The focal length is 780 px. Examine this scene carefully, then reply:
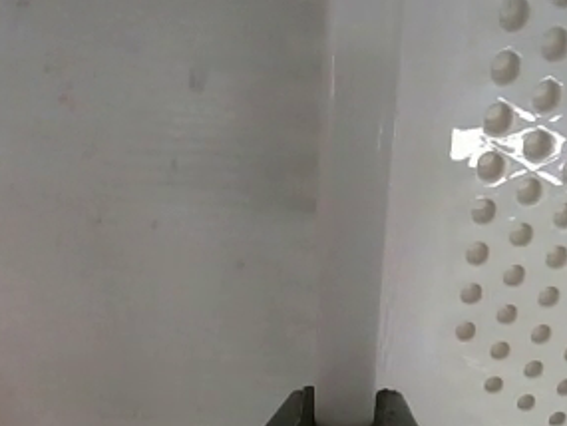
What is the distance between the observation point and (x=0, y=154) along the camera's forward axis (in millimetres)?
198

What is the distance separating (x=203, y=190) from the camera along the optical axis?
199mm

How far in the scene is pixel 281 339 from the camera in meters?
0.216

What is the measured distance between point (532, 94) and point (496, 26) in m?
0.018

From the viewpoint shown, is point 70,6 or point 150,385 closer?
point 70,6

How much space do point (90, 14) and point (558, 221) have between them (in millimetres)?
120

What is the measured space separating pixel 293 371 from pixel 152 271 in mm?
48

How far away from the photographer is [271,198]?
0.653 feet

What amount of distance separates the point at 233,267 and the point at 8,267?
58 millimetres

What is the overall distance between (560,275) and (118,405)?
13.0cm

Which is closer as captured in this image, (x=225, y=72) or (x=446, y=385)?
(x=225, y=72)

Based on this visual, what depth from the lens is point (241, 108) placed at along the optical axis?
19.0cm

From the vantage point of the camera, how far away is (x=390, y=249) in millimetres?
199

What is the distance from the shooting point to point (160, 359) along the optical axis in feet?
0.721

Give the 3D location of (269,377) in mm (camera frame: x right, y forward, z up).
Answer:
(-4, 221, -47)

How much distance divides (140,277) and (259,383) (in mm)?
45

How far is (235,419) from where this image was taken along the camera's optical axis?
0.227 meters

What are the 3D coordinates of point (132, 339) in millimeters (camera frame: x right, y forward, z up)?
(-41, 218, -35)

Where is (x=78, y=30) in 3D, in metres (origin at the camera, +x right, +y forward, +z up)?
(-0.044, 0.185, 0.039)

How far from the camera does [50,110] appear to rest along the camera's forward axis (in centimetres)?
19.3
